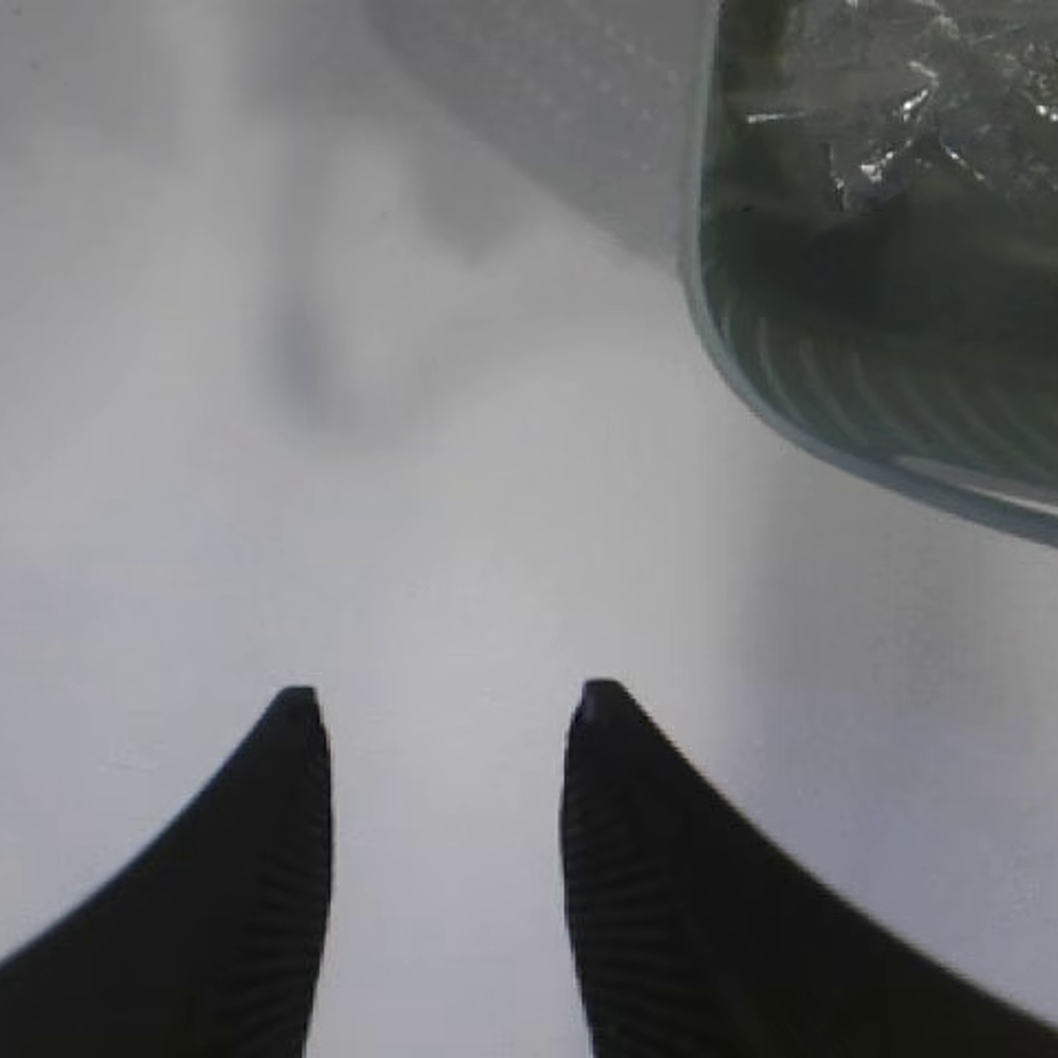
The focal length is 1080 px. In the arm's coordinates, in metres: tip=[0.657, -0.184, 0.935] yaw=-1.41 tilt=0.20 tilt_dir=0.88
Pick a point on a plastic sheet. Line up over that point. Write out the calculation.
Plastic sheet: at (887, 91)
Where the gripper would land: (508, 440)
Gap right in the image: about 0.070 m
Gap up in the image: about 0.074 m
Image right, in the arm's axes = (cos(yaw), sin(yaw)) = (cos(-1.41), sin(-1.41)) = (0.160, -0.987)
Image up, in the arm's axes = (-sin(yaw), cos(yaw)) = (0.987, 0.160)
Move = gap right * image right + gap up * image up = 0.070 * (0.160, -0.987) + 0.074 * (0.987, 0.160) = (0.084, -0.057) m
New position = tip + move = (0.657, -0.184) + (0.084, -0.057) = (0.741, -0.241) m
Distance to move = sqrt(0.084^2 + (-0.057)^2) = 0.102 m
Lined up before moving (within 0.02 m)? 0.102 >= 0.02, so no
